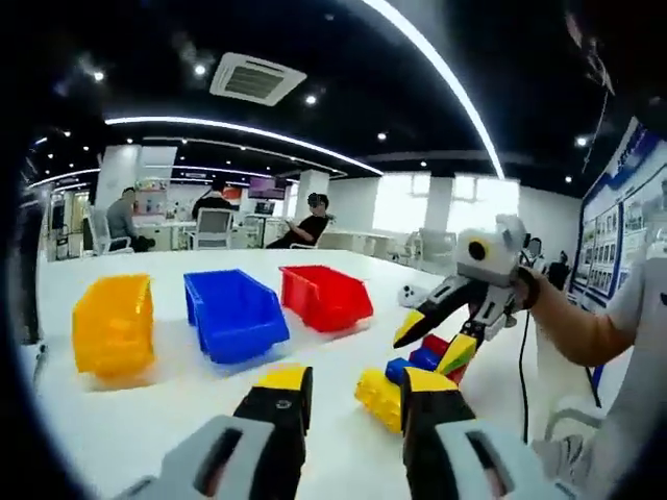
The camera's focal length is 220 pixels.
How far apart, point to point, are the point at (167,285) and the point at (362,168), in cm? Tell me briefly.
The straight-line distance between the point at (167,285) and the point at (362,168) is 560.8 centimetres.

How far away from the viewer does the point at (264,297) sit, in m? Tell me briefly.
The camera is separated from the point at (264,297) by 0.298 metres.

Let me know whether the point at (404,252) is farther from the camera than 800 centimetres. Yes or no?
no

